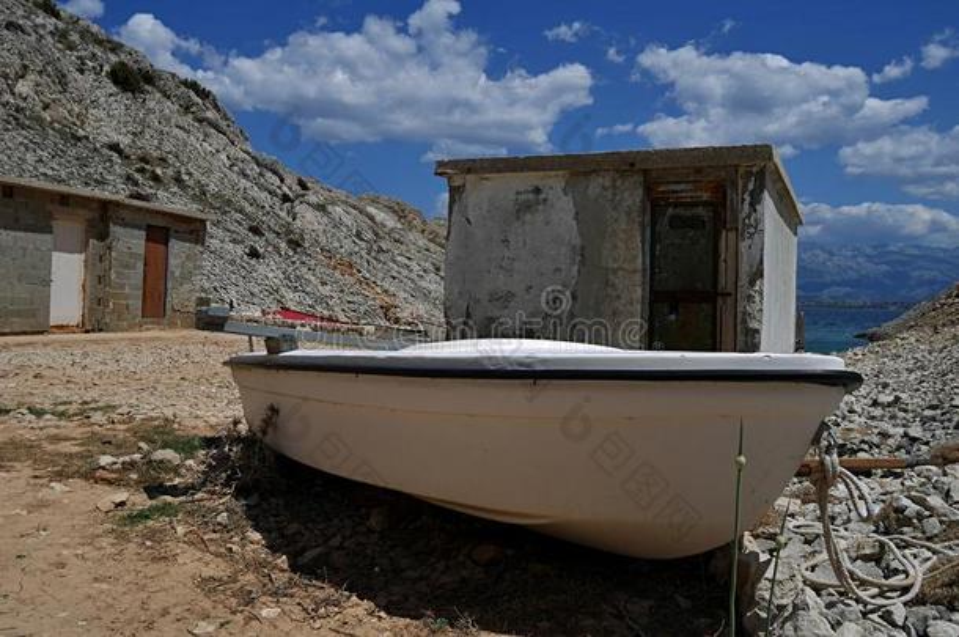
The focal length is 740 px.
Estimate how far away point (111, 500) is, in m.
4.359
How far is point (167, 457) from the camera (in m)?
5.205
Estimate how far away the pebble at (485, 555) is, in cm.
374.9
